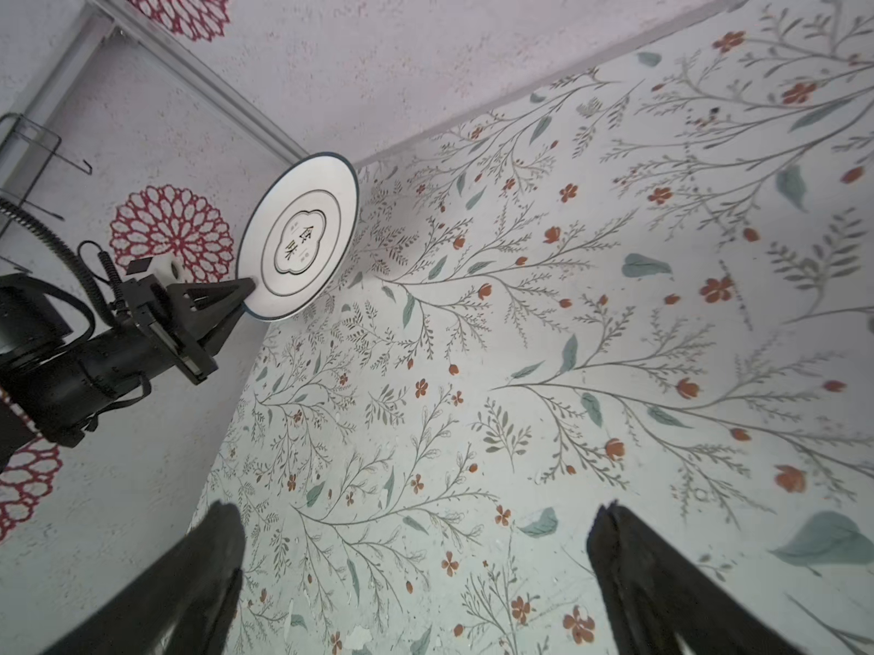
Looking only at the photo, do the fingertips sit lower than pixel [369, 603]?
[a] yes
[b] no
[b]

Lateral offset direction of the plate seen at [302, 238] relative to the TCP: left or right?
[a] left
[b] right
[a]

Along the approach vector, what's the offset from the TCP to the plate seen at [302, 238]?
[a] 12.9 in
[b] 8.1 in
[a]

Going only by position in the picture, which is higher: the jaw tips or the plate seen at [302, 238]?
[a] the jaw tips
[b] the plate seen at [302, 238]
[b]

